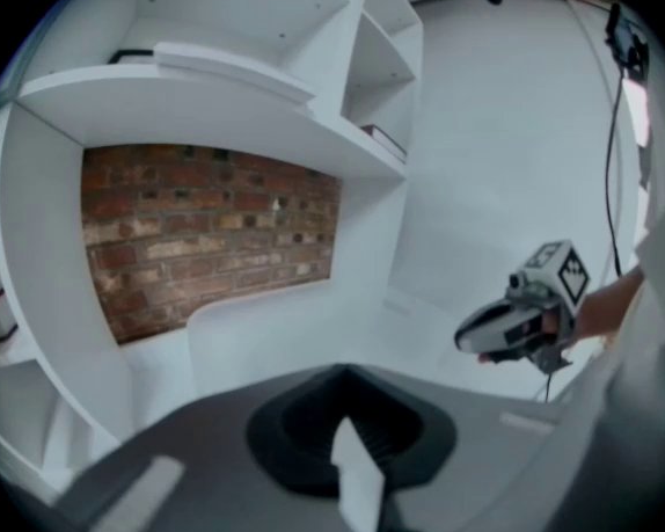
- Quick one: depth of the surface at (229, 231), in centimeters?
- Estimated at 45.2 cm.
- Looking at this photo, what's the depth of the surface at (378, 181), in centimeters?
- 49.7 cm, roughly.
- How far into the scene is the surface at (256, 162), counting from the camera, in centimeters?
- Roughly 44.1 cm from the viewpoint.
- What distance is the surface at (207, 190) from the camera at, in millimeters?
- Around 381 mm.
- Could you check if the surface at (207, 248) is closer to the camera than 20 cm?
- no
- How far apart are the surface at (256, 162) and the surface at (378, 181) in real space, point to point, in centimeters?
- Around 35.7 cm, point to point.
